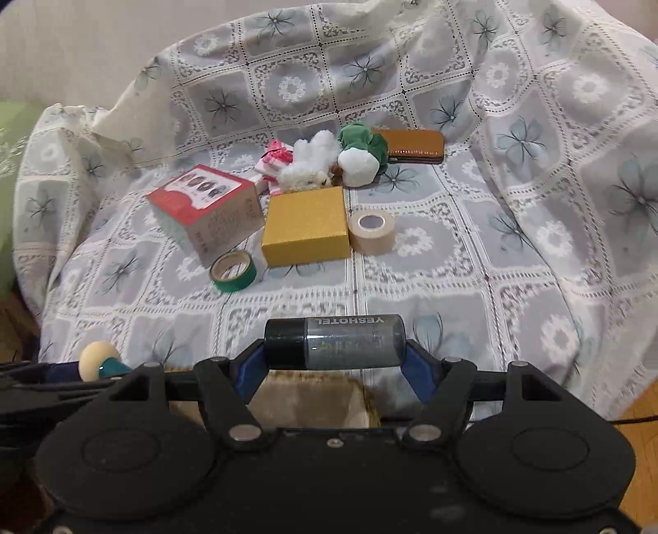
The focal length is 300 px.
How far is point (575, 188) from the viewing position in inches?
9.00

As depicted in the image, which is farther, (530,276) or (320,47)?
(320,47)

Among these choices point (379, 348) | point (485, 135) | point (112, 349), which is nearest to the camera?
point (379, 348)

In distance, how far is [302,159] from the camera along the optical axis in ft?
1.166

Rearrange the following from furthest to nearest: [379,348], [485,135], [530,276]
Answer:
[485,135] > [530,276] > [379,348]

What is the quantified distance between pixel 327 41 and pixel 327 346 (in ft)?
1.546

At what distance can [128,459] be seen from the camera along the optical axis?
0.040 metres

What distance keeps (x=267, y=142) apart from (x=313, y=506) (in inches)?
22.01

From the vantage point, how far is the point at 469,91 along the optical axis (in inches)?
14.85

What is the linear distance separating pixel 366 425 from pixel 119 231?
45.5 centimetres

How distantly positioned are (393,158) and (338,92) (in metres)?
0.147

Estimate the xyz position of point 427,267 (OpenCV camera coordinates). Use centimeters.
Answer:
(8.6, -0.2, 28.1)

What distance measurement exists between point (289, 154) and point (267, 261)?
0.151 m

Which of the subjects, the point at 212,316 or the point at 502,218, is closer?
the point at 212,316

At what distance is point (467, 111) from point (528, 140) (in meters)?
0.127

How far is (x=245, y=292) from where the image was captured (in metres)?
0.293

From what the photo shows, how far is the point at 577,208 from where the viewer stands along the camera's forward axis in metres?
0.236

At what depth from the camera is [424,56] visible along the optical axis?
381 millimetres

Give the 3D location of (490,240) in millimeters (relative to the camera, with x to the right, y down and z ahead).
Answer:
(156, -30, 285)

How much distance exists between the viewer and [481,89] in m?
0.357

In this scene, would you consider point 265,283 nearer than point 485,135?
Yes

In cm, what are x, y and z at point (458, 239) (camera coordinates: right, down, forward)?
(12.6, -3.2, 30.1)

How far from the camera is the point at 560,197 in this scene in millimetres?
257
